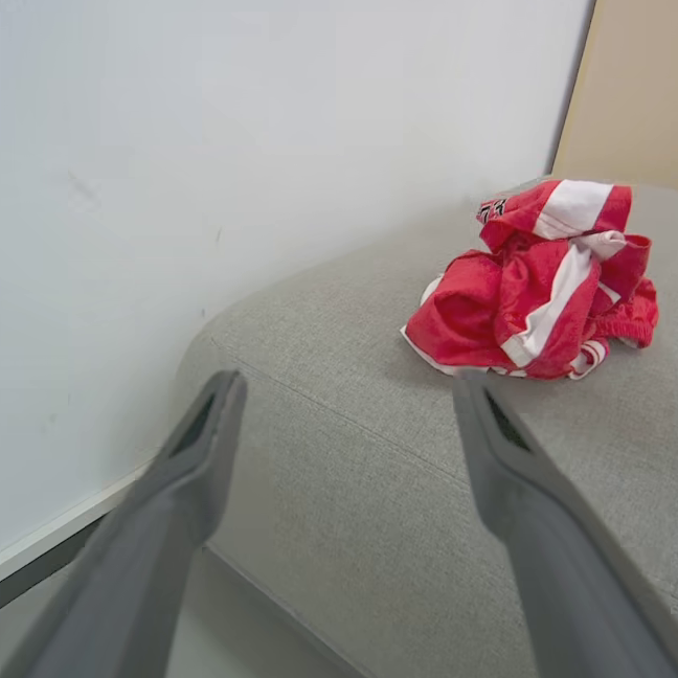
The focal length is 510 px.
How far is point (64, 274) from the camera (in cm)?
50.3
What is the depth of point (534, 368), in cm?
35.7
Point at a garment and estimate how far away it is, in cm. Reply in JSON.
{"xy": [528, 303], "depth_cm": 34.6}
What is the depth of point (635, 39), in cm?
109.1
